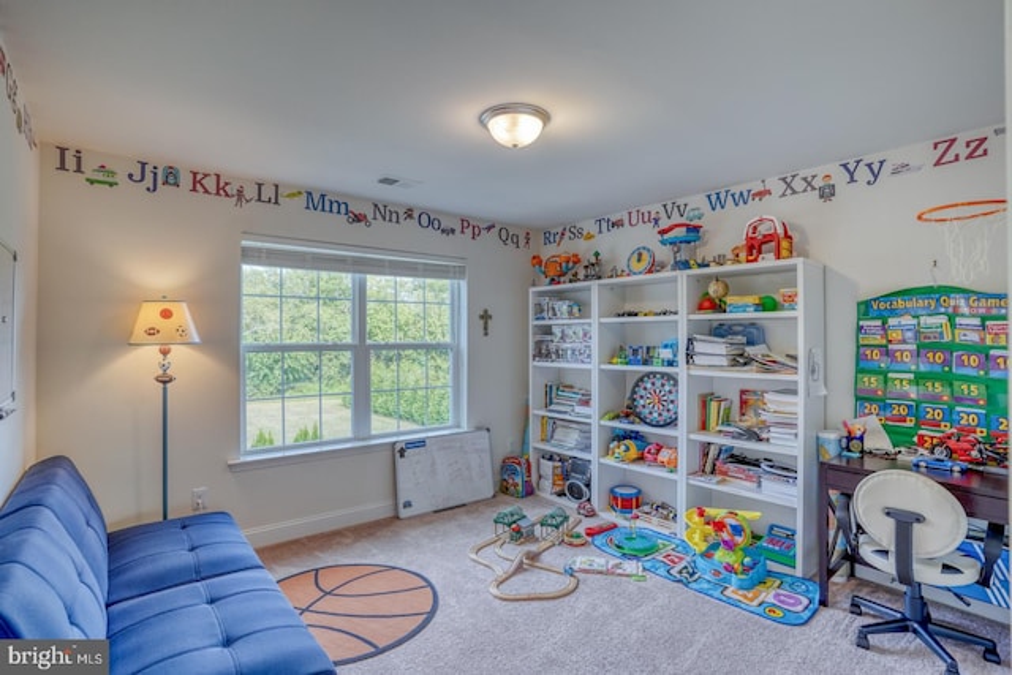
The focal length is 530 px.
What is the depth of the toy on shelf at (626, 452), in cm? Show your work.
Edge pixels: (609, 447), (643, 454)
Real size ~ 25.1 cm
Size in the image = sqrt((643 - 609)**2 + (454 - 447)**2) = 35 px
Depth = focal length * real size / size in the image = 530 * 25.1 / 35 = 380.1 cm
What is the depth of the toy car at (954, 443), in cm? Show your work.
Edge pixels: (932, 443), (985, 457)
Real size ~ 25.4 cm
Size in the image = sqrt((985 - 932)**2 + (457 - 443)**2) = 55 px
Depth = focal length * real size / size in the image = 530 * 25.4 / 55 = 244.8 cm
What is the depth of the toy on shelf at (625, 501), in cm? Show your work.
Edge pixels: (608, 499), (642, 499)
Real size ~ 24.4 cm
Size in the image = 642 - 608 = 34 px
Depth = focal length * real size / size in the image = 530 * 24.4 / 34 = 380.4 cm
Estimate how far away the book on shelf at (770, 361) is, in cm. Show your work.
Edge pixels: (745, 357), (796, 359)
Real size ~ 30.2 cm
Size in the image = sqrt((796 - 745)**2 + (359 - 357)**2) = 51 px
Depth = focal length * real size / size in the image = 530 * 30.2 / 51 = 313.8 cm
